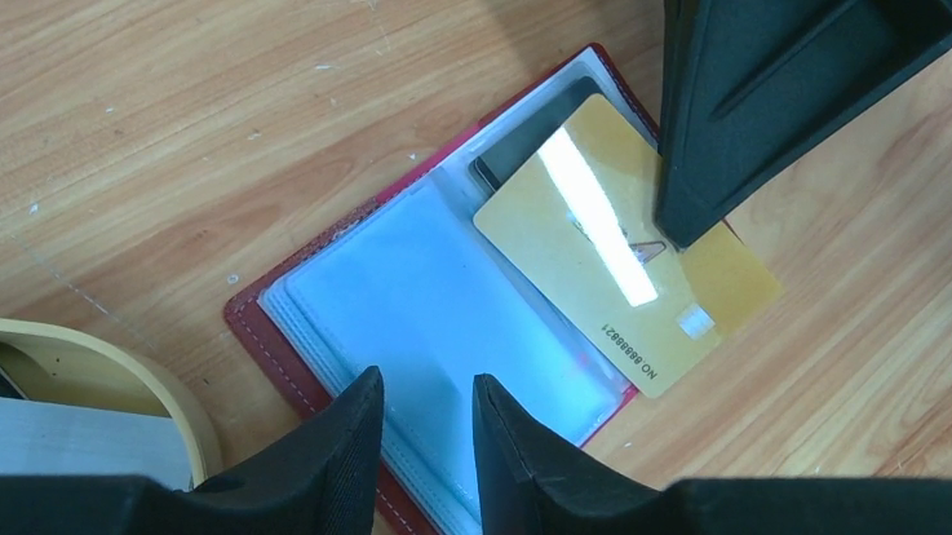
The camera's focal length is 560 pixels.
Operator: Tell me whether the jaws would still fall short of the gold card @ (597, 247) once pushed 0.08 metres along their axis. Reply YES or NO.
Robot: NO
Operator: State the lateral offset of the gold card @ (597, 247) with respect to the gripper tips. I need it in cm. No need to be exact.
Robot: Right: 5 centimetres
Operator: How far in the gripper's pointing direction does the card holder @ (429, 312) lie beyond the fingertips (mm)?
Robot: 28 millimetres
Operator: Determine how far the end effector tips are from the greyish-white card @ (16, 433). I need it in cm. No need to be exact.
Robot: 10 centimetres
